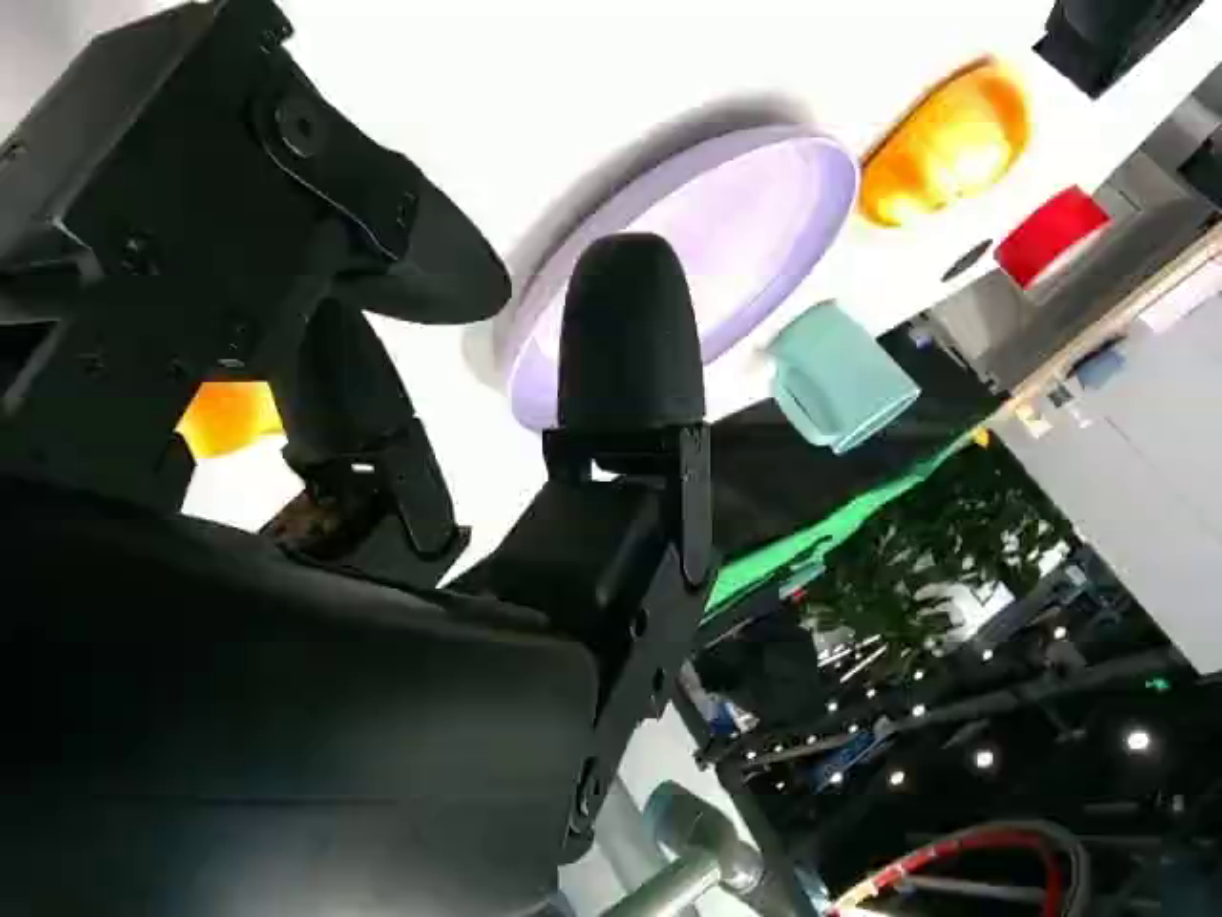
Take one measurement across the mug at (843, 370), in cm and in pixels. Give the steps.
True span ≈ 8.7 cm
Edges: (788, 421), (875, 341)
Apparent span = √((875 − 788)² + (421 − 341)²) = 118 px
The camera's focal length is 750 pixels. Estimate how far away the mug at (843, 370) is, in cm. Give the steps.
Distance from the camera = focal length × true span ÷ apparent span = 750 × 8.7 ÷ 118 = 55.3 cm
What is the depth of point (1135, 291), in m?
1.593
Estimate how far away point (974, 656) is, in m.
4.309
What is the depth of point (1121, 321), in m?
1.695
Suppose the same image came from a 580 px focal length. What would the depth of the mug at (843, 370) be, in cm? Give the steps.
Distance from the camera = focal length × true span ÷ apparent span = 580 × 8.7 ÷ 118 = 42.8 cm
